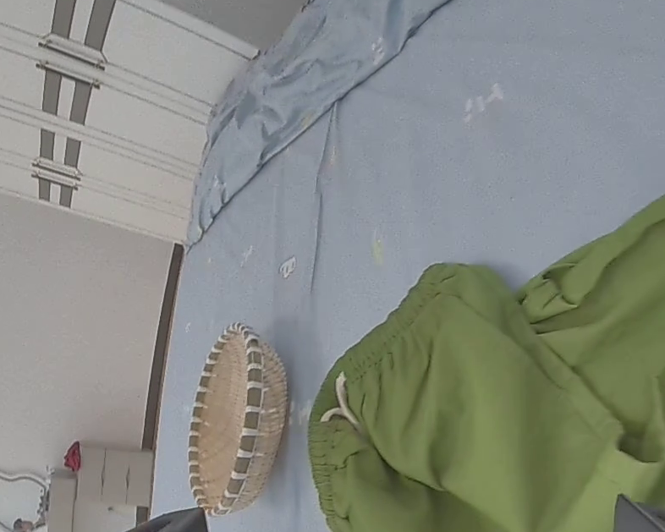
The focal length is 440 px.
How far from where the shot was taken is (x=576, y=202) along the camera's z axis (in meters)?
0.302

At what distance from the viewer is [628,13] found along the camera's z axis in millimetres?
295

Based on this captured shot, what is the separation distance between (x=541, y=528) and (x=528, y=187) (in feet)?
0.869

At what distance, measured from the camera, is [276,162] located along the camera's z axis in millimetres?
909

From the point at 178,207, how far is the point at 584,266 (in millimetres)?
2212

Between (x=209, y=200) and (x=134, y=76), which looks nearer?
(x=209, y=200)

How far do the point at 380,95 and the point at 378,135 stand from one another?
0.250 ft

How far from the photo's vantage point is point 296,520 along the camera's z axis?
1.629 feet

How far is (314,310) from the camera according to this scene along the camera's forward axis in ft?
1.943

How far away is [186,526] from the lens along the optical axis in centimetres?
8.0

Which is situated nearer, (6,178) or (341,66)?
(341,66)

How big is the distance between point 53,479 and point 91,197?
71.86 inches

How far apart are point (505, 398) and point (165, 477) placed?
1.049 m

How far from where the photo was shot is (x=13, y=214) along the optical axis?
257.6 cm

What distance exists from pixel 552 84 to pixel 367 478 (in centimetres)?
38.7

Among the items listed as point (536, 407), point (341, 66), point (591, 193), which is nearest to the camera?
point (536, 407)

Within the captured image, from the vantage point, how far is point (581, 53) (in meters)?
0.330

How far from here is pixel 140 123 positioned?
5.419 ft

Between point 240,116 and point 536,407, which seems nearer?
point 536,407

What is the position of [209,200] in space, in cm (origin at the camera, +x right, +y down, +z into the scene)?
(-34.0, -18.2, 120.2)

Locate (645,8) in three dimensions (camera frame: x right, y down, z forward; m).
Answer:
(0.253, -0.223, 0.280)

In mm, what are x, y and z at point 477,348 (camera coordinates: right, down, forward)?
(100, 57, 288)

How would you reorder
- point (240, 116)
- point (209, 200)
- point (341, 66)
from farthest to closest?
1. point (209, 200)
2. point (240, 116)
3. point (341, 66)
